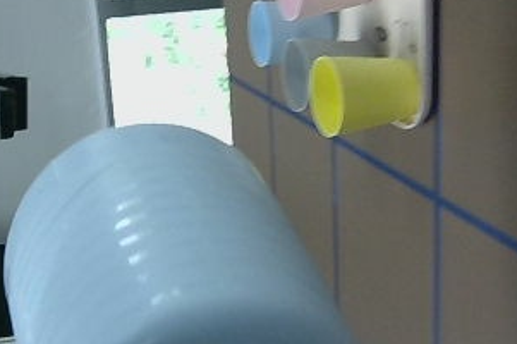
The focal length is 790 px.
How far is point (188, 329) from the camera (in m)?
0.127
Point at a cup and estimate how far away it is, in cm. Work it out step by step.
Pixel: (356, 92)
Edges: (311, 97), (419, 97)
Size in pixels = 419 - 311 = 108 px
True size ≈ 10.1 cm
Depth = focal length × true size / size in pixels = 790 × 10.1 / 108 = 73.9 cm
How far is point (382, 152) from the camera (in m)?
0.838
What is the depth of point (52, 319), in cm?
14.9
